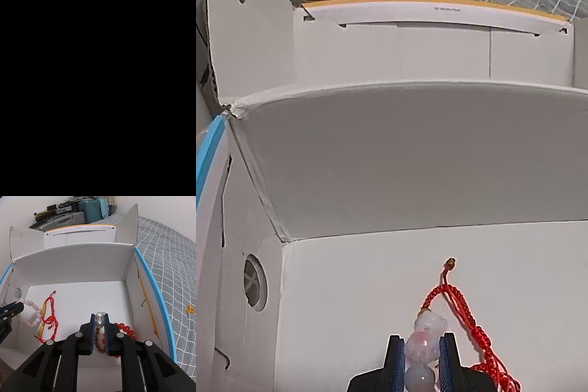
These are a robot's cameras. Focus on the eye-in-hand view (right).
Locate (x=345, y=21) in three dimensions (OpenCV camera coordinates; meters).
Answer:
(-0.057, -0.206, 0.362)

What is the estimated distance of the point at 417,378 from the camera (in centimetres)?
10.7

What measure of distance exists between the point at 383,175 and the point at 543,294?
136 millimetres

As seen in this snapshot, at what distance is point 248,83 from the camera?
0.205 m

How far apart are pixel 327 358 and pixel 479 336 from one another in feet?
0.315

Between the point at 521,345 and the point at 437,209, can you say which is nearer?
the point at 521,345

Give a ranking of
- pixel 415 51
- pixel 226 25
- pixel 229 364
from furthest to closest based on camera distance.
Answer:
pixel 415 51 → pixel 226 25 → pixel 229 364

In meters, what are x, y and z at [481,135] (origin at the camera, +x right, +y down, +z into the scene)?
(0.051, -0.037, 0.196)

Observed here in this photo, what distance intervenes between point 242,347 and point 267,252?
7.7 centimetres

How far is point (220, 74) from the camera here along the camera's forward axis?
16.6cm

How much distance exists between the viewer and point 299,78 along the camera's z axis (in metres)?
0.387

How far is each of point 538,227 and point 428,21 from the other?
0.880ft

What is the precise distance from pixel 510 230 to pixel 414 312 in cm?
10.1

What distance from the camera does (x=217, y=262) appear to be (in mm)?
141

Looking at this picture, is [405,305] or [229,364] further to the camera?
[405,305]

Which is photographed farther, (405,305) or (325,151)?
(405,305)

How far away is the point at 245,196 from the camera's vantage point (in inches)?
7.38

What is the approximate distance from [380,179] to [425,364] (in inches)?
5.02

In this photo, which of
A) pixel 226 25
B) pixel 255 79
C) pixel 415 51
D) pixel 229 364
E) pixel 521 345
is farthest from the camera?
pixel 415 51

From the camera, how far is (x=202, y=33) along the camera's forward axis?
20.93 inches

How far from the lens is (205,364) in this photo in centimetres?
10.9

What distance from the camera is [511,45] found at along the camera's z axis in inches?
15.00

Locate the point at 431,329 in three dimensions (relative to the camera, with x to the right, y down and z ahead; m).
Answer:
(0.015, 0.049, 0.121)
